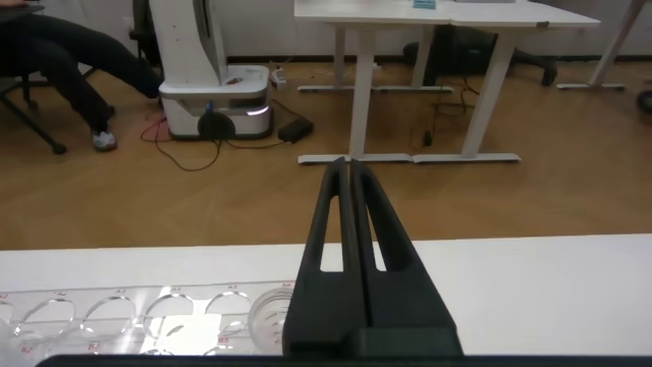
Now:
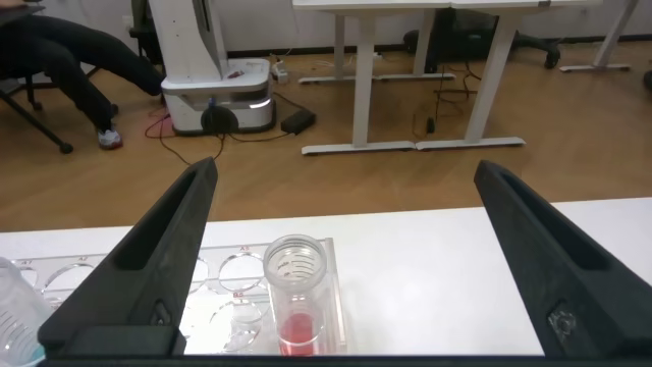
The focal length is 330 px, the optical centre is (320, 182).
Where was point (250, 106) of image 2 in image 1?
[247, 113]
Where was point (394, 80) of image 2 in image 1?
[393, 91]
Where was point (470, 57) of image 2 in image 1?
[468, 71]
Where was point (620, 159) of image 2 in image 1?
[614, 179]
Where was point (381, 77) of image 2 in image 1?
[380, 88]
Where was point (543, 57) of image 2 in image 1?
[540, 74]
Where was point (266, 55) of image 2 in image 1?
[265, 62]
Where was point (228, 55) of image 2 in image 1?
[228, 61]
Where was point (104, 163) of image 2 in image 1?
[97, 165]
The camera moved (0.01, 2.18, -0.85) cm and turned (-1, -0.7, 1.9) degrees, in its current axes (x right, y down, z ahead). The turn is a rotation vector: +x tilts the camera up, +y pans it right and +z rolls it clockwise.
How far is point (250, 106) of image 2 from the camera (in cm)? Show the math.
Match in image 1: (247, 113)
Lens distortion: small
Without the rotation = (247, 113) rotated by (1, 0.7, -1.9) degrees = (249, 110)
Parallax in y = 110 − 106 = 4 px, too small to triangulate
Depth ≈ 178.8 cm
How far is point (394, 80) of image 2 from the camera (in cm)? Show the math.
Match in image 1: (393, 91)
Lens distortion: small
Without the rotation = (393, 91) rotated by (1, 0.7, -1.9) degrees = (394, 82)
Parallax in y = 82 − 80 = 2 px, too small to triangulate
Depth ≈ 247.4 cm
